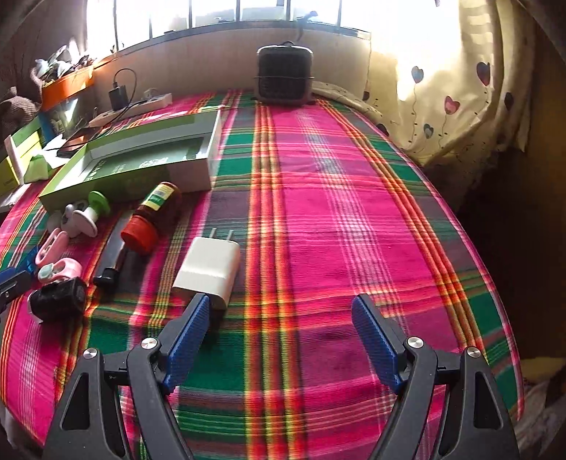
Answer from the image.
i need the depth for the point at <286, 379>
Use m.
0.099 meters
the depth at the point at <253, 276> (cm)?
14.3 centimeters
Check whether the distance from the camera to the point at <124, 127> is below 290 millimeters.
No
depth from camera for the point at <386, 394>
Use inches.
3.6 inches
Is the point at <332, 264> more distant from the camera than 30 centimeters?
No
